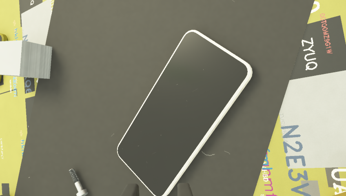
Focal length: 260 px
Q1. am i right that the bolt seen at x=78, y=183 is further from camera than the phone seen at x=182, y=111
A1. Yes.

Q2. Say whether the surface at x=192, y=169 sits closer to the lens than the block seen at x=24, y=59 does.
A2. Yes.

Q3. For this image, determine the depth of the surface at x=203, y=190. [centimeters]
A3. ~22.2 centimeters.

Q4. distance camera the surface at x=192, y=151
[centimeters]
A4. ~21.9 centimeters.

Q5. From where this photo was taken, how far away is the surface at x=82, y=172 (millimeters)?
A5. ~294 millimeters.

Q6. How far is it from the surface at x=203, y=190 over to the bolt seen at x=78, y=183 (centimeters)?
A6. ~14.5 centimeters.

